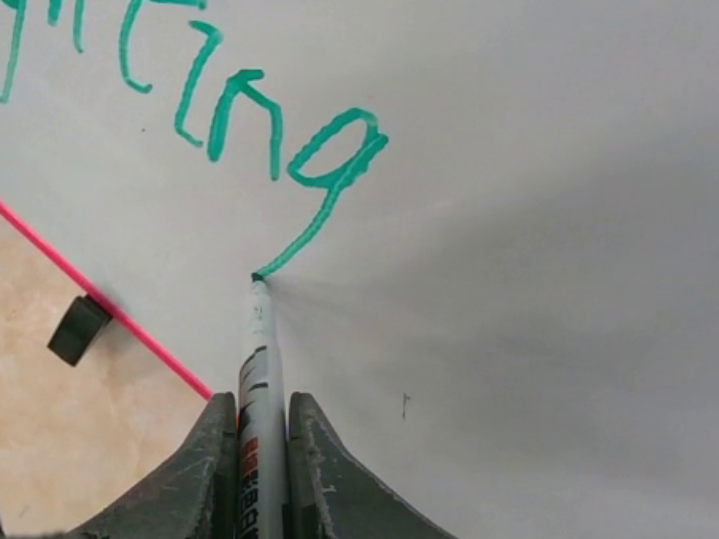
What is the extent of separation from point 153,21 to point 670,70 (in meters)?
0.112

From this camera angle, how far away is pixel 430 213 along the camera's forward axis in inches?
6.05

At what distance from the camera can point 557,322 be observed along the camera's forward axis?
152 millimetres

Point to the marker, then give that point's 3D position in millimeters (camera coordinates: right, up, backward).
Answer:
(257, 327), at (-25, -14, -166)

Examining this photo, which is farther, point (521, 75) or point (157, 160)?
point (157, 160)

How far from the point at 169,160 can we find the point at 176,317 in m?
0.059

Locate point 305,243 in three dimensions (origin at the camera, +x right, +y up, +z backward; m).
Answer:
(-0.014, 0.007, -0.177)

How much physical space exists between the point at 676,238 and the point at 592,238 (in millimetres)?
15

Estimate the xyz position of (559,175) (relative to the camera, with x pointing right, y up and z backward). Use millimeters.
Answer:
(37, 18, -135)

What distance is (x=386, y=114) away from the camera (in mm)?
146

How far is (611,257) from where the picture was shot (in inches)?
5.45

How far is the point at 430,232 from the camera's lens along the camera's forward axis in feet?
0.513

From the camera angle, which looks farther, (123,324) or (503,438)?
(123,324)

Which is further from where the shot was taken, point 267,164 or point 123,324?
point 123,324

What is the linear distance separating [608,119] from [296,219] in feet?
0.255

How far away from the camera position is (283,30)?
0.148m

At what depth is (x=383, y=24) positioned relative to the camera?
136mm

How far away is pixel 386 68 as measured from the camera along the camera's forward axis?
5.55 inches
